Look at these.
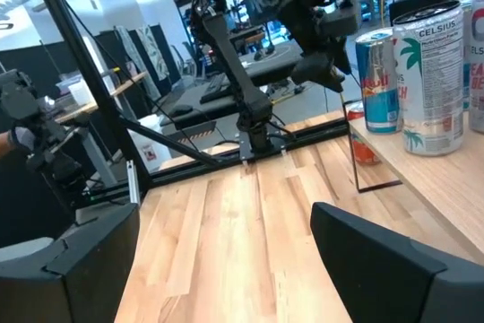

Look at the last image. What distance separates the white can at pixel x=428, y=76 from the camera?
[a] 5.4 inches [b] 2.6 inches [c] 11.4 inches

[c]

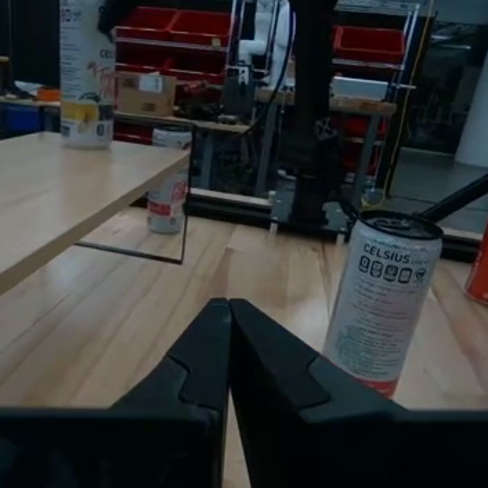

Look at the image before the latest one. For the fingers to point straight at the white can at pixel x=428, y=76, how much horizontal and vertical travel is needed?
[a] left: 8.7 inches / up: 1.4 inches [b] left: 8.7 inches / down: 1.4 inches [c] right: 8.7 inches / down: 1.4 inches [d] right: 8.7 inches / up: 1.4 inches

[d]

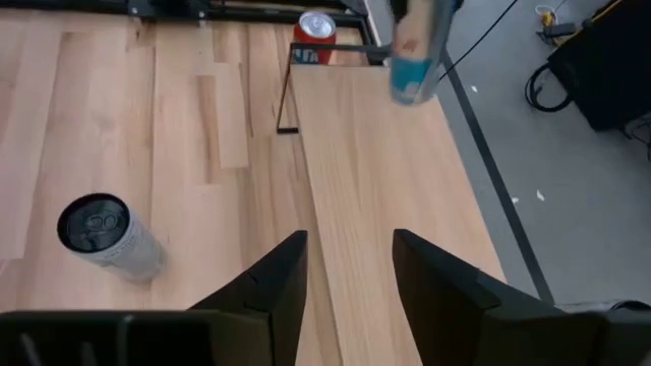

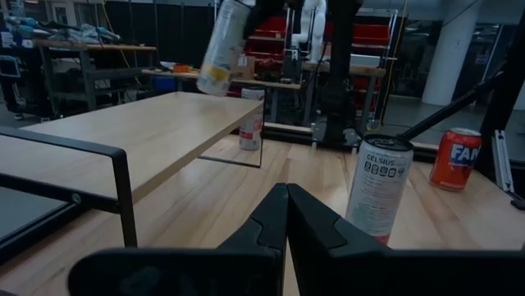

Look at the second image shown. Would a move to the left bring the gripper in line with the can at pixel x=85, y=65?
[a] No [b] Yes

[b]

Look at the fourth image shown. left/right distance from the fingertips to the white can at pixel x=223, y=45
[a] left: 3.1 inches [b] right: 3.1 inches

[a]

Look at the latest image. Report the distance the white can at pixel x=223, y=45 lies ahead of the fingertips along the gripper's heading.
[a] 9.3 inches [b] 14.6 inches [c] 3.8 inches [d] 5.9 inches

[b]

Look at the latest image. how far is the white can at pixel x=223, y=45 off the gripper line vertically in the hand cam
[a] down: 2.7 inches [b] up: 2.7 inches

[b]

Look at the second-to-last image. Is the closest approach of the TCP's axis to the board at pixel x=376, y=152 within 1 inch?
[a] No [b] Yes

[a]

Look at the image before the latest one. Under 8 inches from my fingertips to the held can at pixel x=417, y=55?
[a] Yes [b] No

[b]

